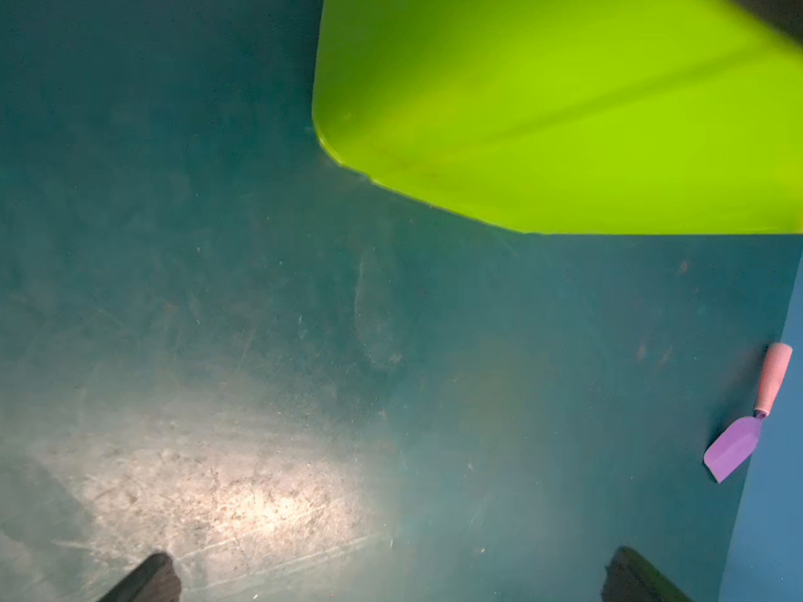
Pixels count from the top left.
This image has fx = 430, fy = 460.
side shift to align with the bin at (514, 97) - right: 4 centimeters
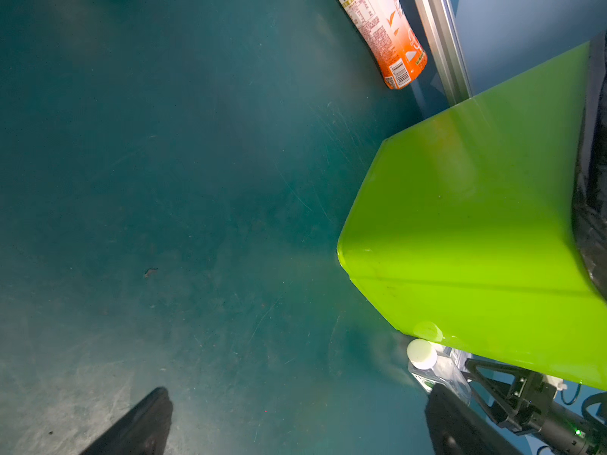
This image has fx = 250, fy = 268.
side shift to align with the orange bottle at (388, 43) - right: 13 centimeters
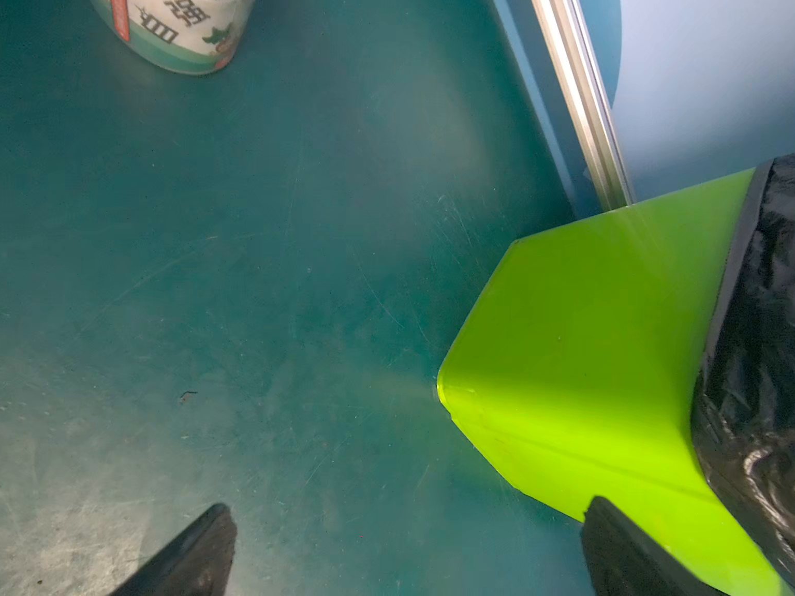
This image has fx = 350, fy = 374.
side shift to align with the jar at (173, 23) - left: 12 centimeters
